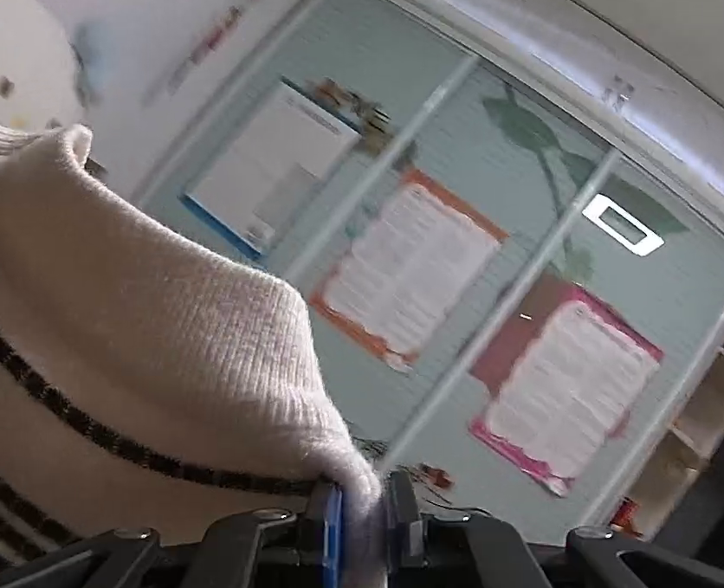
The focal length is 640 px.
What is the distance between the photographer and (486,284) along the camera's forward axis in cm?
226.5

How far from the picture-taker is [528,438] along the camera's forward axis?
2.139 metres

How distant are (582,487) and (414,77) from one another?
5.385 ft

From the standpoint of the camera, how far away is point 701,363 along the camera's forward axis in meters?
2.100

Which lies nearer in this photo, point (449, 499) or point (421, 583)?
point (421, 583)

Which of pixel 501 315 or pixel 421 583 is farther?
pixel 501 315

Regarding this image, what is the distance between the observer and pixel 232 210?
2.417 m

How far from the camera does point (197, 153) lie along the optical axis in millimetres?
2470

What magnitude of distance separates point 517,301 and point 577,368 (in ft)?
1.034

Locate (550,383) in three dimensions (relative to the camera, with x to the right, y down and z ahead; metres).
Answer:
(0.652, 0.304, 2.160)

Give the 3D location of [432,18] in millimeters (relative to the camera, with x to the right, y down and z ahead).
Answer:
(276, -1106, 2420)

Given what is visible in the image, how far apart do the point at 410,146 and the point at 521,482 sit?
1282mm

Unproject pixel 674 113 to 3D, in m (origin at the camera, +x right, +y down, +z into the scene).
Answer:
(1.204, -0.720, 2.241)

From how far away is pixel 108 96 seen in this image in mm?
1966

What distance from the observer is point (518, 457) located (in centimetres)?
213.2

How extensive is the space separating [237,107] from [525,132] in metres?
1.122

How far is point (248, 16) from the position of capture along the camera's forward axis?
7.478ft

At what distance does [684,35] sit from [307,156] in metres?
1.525

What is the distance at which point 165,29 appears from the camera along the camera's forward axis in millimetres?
1971

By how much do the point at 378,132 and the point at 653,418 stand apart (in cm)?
145.0

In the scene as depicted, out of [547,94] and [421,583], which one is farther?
[547,94]
